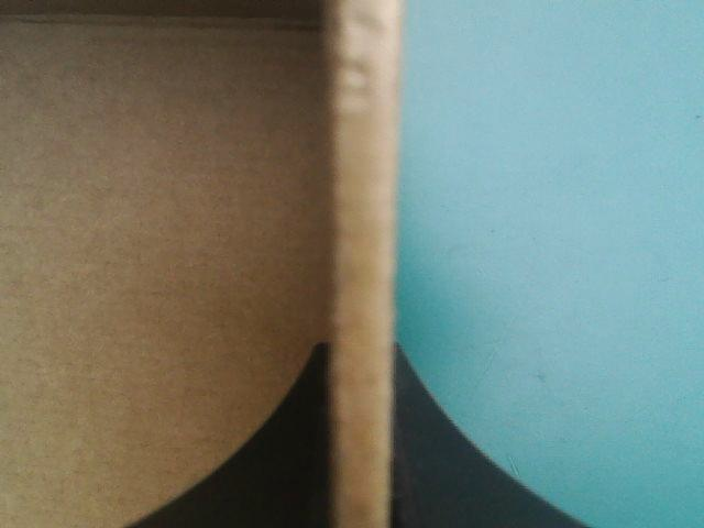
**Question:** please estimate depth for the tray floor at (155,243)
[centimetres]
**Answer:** 16.3 cm

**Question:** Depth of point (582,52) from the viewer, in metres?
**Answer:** 0.218 m

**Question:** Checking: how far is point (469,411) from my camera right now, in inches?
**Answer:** 8.7 in

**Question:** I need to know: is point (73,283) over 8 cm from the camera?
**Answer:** yes

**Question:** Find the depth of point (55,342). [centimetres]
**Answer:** 17.0 cm

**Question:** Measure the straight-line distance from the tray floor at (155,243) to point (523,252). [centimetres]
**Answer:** 14.0 cm

